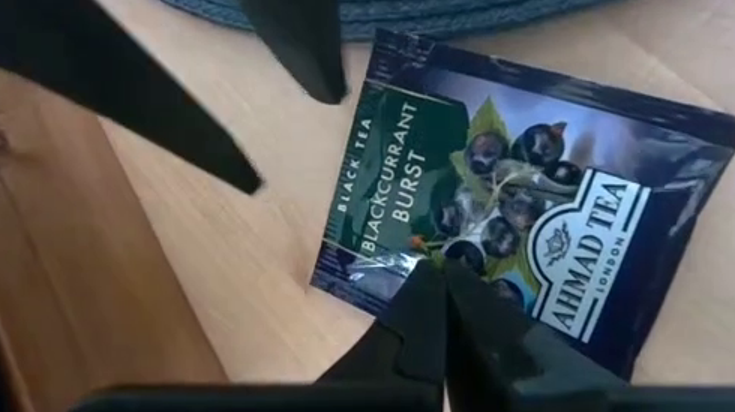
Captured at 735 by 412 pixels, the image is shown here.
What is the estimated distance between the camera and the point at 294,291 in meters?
0.127

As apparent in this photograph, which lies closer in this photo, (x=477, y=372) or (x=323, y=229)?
(x=477, y=372)

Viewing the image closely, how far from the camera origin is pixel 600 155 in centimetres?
9.0

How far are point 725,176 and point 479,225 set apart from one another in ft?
0.151

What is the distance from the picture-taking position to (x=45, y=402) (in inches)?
4.08

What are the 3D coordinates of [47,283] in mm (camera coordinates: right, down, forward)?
(-76, 19, 120)

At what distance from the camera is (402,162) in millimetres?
110

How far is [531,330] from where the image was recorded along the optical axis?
7.3 cm

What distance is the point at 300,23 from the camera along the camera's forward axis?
93 millimetres

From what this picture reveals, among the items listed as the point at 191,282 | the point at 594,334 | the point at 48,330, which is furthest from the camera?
the point at 191,282

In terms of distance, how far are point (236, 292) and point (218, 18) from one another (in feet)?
0.251

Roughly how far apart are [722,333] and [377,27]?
9.5 centimetres

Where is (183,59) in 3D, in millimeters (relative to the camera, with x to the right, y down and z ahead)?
(-54, -43, 147)

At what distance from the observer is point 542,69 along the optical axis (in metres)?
0.096

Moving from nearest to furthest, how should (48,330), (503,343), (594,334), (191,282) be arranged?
(503,343) → (594,334) → (48,330) → (191,282)

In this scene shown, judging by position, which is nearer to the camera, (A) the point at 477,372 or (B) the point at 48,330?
(A) the point at 477,372

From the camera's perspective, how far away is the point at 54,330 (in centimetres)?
11.4

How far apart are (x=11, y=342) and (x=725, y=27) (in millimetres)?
154

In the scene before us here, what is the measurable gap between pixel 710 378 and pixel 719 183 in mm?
36

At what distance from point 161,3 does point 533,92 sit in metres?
0.117

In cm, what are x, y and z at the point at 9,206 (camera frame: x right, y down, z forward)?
(-8.9, 0.0, 12.6)

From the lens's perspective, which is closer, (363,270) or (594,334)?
(594,334)

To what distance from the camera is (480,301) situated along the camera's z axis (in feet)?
0.272
